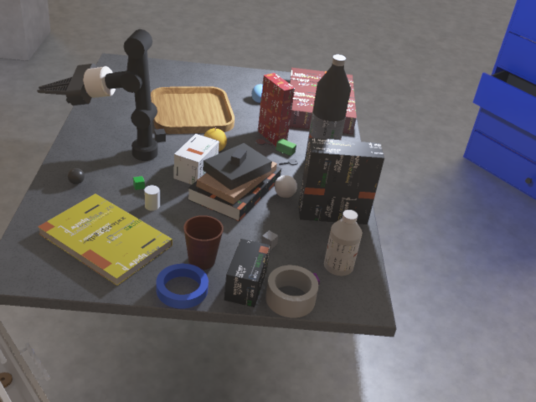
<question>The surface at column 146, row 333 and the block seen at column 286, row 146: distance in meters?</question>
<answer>Roughly 0.8 m</answer>
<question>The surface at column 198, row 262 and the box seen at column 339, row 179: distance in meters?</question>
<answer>Roughly 0.4 m</answer>
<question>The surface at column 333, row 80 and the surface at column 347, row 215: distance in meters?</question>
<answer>Roughly 0.4 m</answer>
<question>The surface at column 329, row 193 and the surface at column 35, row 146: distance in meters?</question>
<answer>Roughly 1.7 m</answer>
